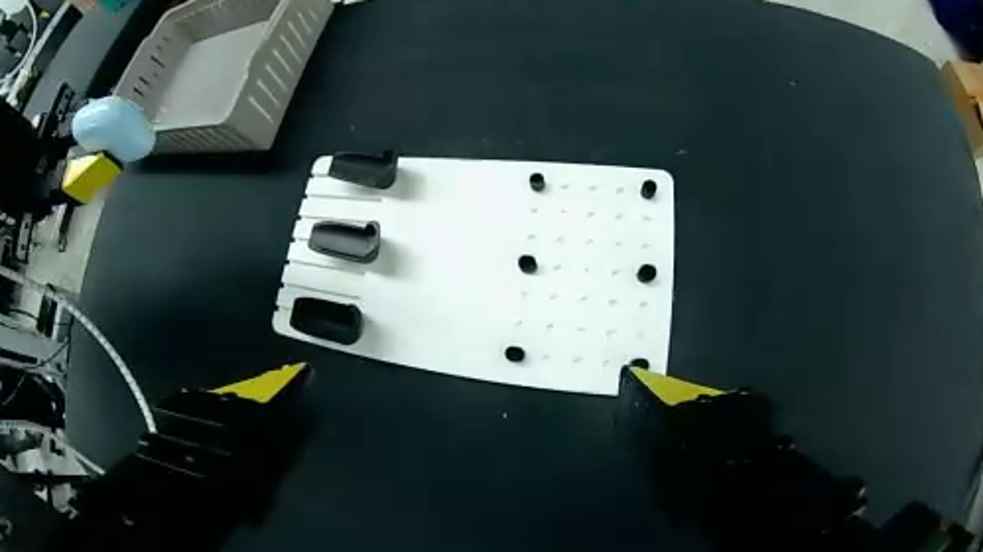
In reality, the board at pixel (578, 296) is 16.0 cm wide.
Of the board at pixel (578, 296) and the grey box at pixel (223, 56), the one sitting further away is the grey box.
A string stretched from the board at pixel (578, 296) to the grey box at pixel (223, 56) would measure 56.9 cm.
